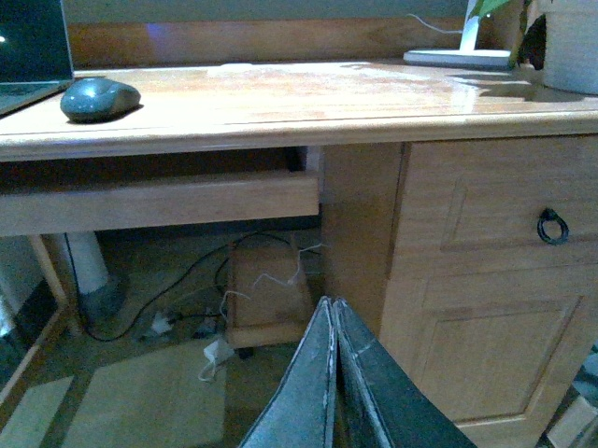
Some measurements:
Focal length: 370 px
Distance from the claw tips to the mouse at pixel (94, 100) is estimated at 36.7 centimeters.
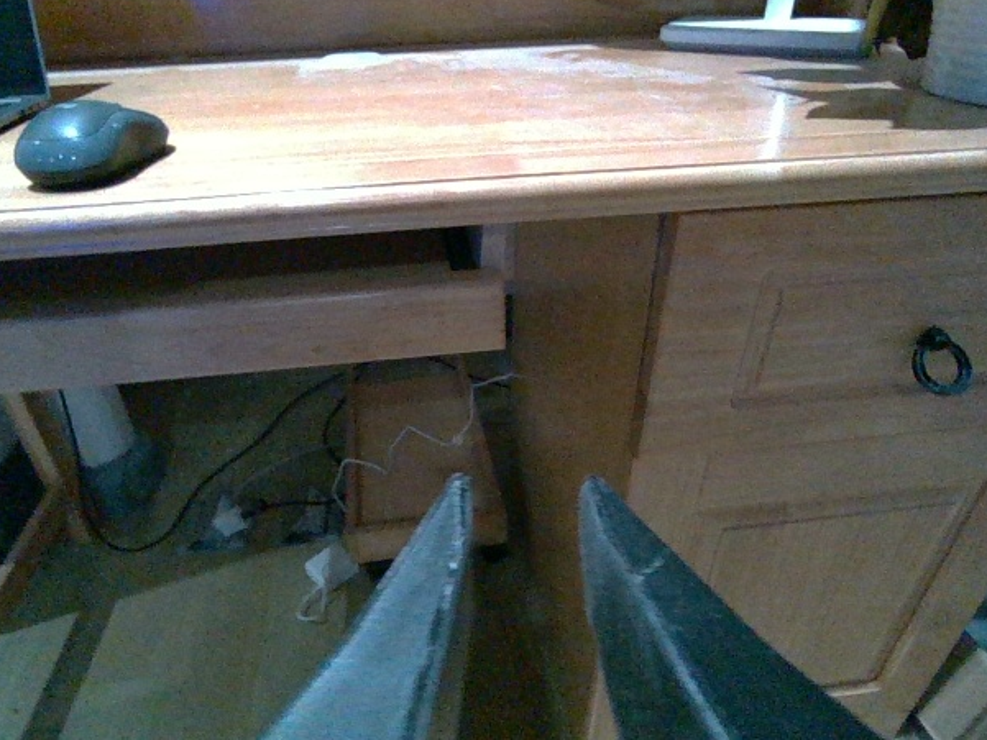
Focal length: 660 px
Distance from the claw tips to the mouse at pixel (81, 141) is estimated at 34.3 centimeters.
